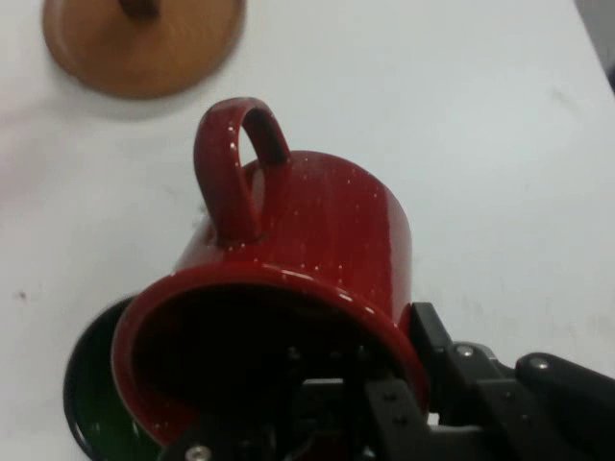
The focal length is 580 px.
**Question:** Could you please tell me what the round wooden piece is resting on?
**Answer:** A white surface

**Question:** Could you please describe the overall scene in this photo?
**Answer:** A glossy red mug is tipped on its side close to the camera, with black gripper parts at the bottom edge of the view. A dark green round item is partly hidden behind the mug, and a round brown wooden piece sits near the top. They are all above or on a white surface.

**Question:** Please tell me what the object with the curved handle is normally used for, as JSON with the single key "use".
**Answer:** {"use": "holding drinks such as coffee or tea"}

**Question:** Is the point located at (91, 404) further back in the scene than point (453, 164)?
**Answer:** no

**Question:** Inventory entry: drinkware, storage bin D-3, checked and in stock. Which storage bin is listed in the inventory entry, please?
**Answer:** D-3

